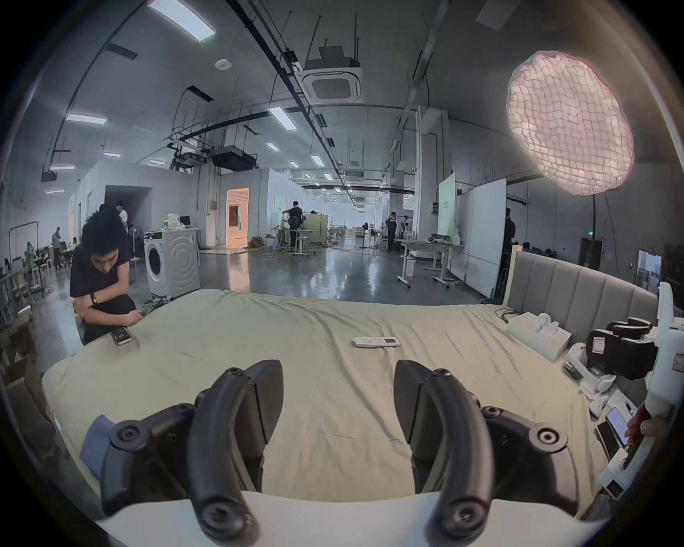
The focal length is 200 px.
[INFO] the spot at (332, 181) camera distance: 7.08 meters.
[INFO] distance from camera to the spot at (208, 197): 5.98 meters.
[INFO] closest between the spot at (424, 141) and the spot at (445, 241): The spot at (445, 241).
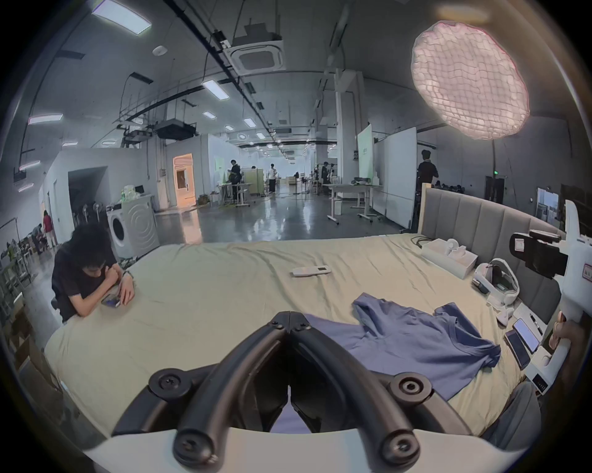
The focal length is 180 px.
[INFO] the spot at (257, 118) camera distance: 6.25 meters.
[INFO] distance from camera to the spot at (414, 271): 0.66 meters.
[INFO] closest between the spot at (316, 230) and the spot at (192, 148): The spot at (316, 230).
